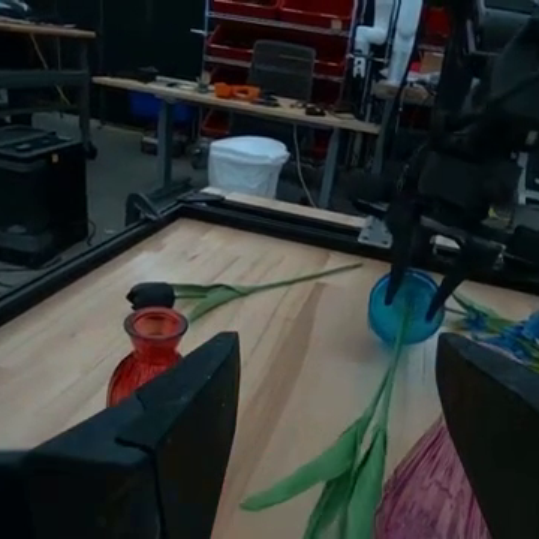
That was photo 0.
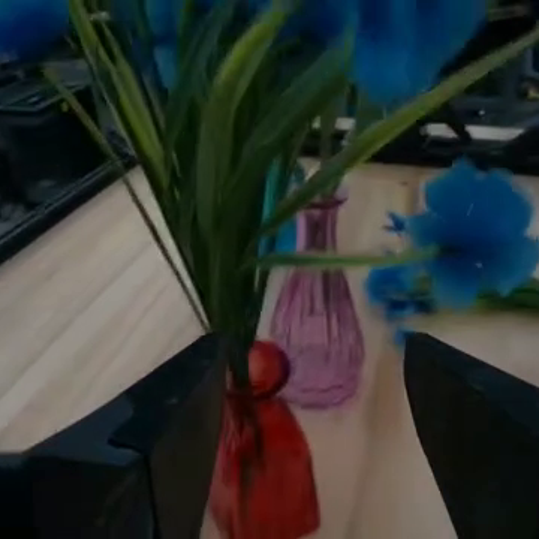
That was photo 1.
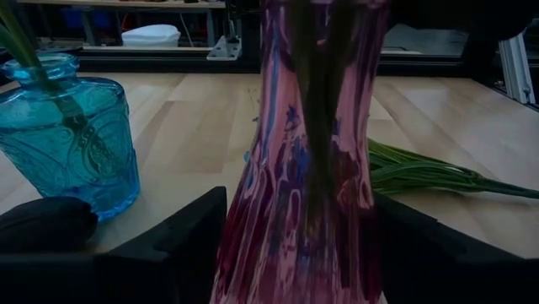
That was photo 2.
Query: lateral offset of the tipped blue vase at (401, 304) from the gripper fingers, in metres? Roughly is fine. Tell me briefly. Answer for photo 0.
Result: About 0.08 m right, I think.
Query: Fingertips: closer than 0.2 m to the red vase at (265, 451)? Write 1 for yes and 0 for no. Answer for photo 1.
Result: 1
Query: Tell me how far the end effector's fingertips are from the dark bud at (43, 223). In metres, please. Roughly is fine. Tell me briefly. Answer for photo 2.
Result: That's about 0.13 m.
